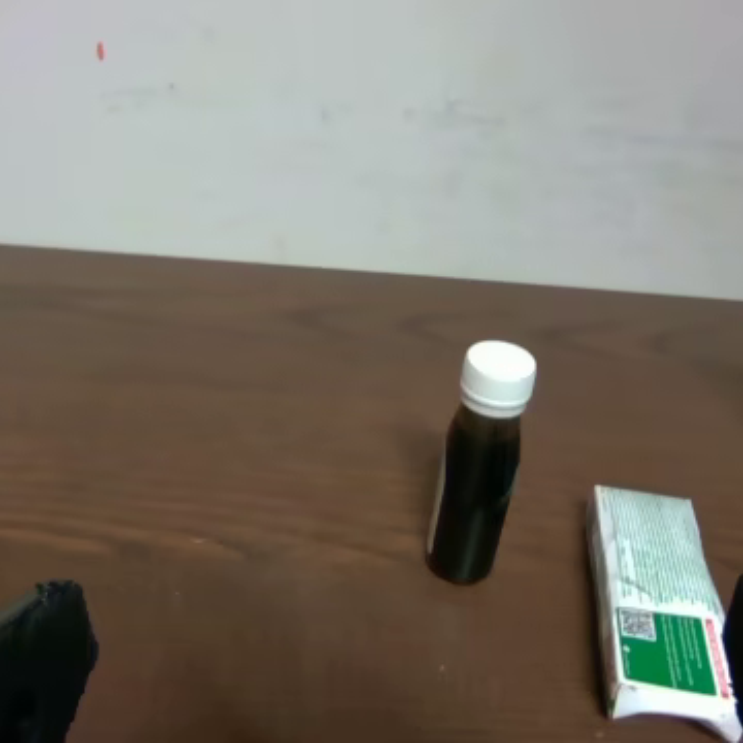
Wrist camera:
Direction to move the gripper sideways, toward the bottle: right.
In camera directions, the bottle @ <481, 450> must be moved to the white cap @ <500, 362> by 1 centimetre to the right, 4 centimetres up and 1 centimetre back.
